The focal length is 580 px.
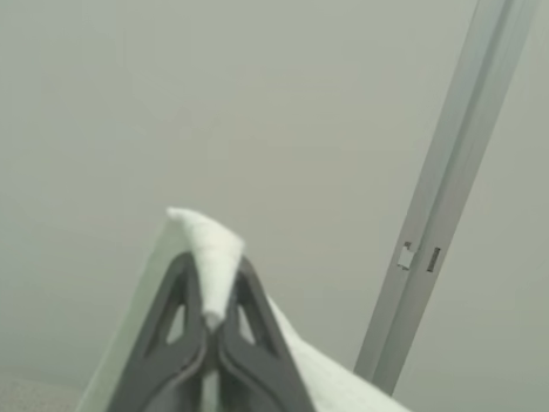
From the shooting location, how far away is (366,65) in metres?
0.723

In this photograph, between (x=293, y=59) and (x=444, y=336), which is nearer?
(x=293, y=59)

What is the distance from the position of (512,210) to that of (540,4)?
251mm

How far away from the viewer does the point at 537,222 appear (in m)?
0.803

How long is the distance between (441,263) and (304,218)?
19.7 cm

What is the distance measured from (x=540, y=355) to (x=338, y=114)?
1.472 feet

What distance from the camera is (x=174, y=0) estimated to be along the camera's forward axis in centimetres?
66.9

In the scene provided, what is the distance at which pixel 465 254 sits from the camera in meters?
0.798

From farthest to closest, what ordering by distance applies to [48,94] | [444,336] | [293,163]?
1. [444,336]
2. [293,163]
3. [48,94]

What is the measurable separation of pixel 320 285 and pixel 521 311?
0.926 ft

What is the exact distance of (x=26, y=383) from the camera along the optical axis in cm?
44.5

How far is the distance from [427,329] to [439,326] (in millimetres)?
16

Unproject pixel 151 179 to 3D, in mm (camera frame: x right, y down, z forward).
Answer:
(-153, -34, 704)

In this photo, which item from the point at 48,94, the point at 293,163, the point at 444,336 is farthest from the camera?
the point at 444,336

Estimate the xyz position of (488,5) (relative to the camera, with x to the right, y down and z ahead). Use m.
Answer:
(0.246, -0.233, 0.726)

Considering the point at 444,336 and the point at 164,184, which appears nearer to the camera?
the point at 164,184

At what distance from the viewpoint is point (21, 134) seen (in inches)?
26.25

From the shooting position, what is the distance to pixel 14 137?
0.666 metres

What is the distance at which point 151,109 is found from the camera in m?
0.689

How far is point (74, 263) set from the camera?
2.318ft

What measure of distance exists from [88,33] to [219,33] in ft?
0.504

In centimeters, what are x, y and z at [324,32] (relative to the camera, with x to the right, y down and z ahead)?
(5.6, -20.4, 70.6)
